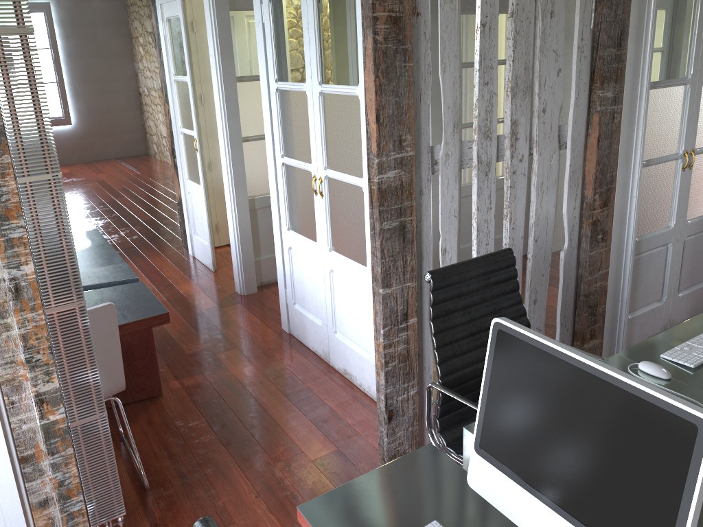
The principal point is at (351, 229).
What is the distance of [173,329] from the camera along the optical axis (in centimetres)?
415

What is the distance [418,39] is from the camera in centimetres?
227

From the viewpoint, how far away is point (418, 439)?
2712 mm

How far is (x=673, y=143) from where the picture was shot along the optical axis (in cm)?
338

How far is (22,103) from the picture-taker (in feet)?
5.43

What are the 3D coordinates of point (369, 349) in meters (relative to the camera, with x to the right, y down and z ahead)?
(0.09, 0.63, 3.17)

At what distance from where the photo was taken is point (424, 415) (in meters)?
2.76

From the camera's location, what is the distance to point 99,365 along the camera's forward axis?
237 cm

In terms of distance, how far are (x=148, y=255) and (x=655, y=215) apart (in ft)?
14.0

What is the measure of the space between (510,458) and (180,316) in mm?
3409

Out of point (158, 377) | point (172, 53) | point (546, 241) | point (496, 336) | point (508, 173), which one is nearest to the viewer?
point (496, 336)

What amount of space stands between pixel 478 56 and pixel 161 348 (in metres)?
2.67

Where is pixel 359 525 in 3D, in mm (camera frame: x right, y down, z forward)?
(18, 689, 1416)

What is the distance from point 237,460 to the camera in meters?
2.79

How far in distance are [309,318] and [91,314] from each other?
1.62 meters

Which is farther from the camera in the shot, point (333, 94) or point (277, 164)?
point (277, 164)

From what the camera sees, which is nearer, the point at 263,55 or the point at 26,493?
the point at 26,493

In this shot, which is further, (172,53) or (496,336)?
(172,53)

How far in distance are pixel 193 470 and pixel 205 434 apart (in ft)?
0.88

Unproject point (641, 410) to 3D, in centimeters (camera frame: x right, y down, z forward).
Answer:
(50, 31, 105)

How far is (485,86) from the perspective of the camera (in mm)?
2513

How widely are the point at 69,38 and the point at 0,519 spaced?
10.0 meters

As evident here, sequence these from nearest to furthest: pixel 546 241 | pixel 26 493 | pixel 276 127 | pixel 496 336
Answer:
pixel 496 336
pixel 26 493
pixel 546 241
pixel 276 127
